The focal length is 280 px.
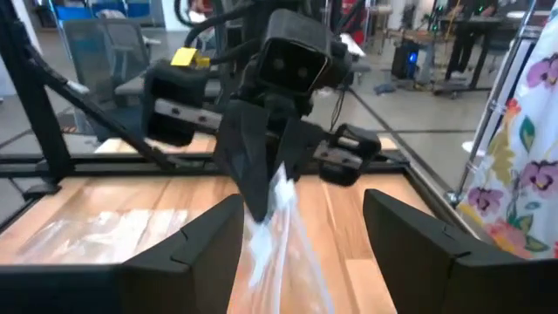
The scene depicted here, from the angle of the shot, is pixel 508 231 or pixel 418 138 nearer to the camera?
pixel 508 231

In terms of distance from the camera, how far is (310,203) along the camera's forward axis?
52.5 centimetres

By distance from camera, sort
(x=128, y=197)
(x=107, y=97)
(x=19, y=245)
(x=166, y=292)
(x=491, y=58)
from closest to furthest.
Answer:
(x=166, y=292) → (x=19, y=245) → (x=128, y=197) → (x=107, y=97) → (x=491, y=58)

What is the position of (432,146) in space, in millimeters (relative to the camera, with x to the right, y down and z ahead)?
(1389, -89, 2525)

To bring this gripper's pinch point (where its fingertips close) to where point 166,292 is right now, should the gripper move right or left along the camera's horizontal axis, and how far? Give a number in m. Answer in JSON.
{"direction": "left", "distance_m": 0.029}

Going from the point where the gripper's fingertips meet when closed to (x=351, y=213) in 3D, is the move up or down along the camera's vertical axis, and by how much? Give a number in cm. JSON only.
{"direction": "down", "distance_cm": 8.2}

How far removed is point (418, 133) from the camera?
2773mm

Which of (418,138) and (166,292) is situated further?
(418,138)

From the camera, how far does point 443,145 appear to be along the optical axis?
2.56 m

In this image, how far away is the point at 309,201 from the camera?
1.741 ft

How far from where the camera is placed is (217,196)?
0.54 meters

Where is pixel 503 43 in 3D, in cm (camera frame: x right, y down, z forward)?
(288.6, -144.7, 357.0)

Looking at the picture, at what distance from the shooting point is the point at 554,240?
3.407 feet

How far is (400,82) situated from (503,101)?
3.07 m

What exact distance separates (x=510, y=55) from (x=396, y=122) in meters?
1.74

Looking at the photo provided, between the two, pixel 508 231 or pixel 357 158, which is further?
pixel 508 231

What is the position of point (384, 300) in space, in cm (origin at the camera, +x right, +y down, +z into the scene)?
(13.6, 18.1, 35.5)

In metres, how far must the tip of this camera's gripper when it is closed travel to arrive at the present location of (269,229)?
0.06

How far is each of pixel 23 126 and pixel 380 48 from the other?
502.0cm

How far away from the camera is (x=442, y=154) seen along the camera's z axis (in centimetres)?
240.7

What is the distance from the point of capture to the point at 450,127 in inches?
114.28

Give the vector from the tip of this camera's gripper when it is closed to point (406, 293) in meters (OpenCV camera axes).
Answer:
(0.025, 0.019, -0.031)

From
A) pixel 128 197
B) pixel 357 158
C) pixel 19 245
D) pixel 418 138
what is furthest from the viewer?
pixel 418 138

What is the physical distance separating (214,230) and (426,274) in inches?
2.11

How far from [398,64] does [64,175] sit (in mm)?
4504

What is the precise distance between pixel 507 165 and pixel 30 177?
1.66 meters

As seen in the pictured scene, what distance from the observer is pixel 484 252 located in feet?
0.20
